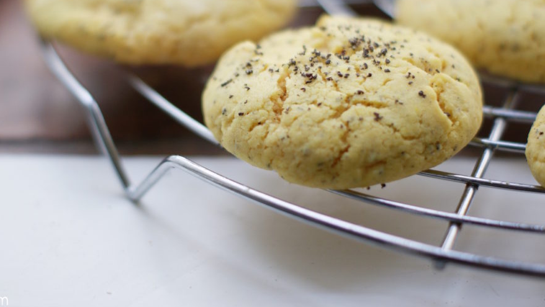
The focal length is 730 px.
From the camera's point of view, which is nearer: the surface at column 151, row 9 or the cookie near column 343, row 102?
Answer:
The cookie near column 343, row 102, by the look of it.
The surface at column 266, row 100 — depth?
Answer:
Depth: 15.8 cm.
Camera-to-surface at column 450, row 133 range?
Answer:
Depth: 15.3 cm.
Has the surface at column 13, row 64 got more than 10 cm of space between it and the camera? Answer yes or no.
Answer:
Yes
